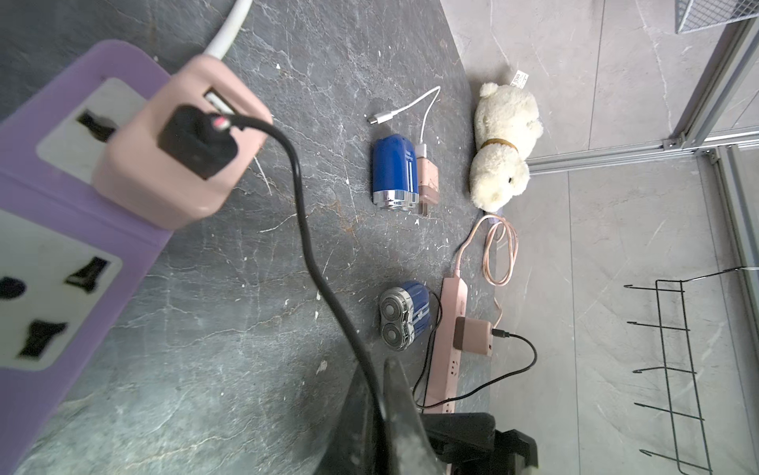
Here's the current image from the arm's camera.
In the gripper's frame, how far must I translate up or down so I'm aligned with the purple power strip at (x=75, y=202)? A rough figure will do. 2 in up
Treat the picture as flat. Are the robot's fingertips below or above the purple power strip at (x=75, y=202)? below
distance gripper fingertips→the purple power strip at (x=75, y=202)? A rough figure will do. 4 in
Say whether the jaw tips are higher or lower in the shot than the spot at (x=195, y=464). higher
